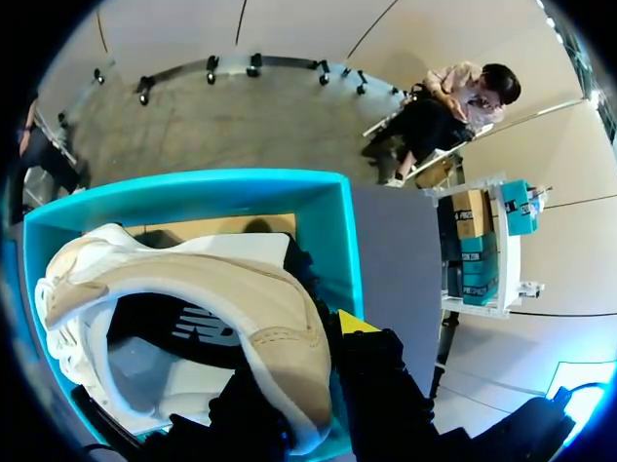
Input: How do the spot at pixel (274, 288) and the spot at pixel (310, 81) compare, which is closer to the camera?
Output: the spot at pixel (274, 288)
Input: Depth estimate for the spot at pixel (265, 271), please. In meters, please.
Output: ~0.092m
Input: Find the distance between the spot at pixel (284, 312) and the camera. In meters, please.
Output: ~0.075m
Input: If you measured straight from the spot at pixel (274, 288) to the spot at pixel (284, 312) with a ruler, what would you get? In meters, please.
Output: ~0.012m
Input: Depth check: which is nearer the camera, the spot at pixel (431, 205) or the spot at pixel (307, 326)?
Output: the spot at pixel (307, 326)
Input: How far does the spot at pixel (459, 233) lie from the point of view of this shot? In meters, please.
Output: ~1.010m
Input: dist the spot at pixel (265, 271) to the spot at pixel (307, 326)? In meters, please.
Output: ~0.032m
